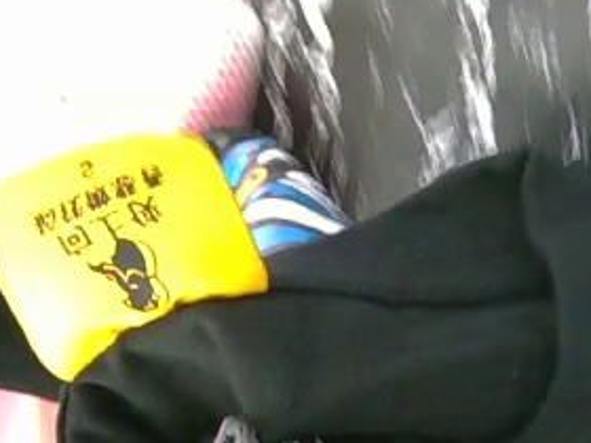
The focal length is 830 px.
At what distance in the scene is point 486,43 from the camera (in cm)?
51.6

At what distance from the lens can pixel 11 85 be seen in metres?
0.84

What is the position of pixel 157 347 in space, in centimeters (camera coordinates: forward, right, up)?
(14.8, -2.5, -2.3)

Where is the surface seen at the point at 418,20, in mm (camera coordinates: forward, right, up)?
(554, 80, 129)

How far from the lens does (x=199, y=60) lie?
643 millimetres

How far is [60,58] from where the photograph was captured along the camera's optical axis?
79.4 centimetres

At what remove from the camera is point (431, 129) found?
0.54m

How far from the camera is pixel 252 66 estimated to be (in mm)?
661

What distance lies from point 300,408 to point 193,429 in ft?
0.07

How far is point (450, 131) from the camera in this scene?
0.53m

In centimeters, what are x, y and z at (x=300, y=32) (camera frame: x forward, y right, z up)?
(63.7, 0.4, 13.9)

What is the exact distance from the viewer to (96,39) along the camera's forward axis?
746mm

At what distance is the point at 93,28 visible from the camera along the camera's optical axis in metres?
0.75
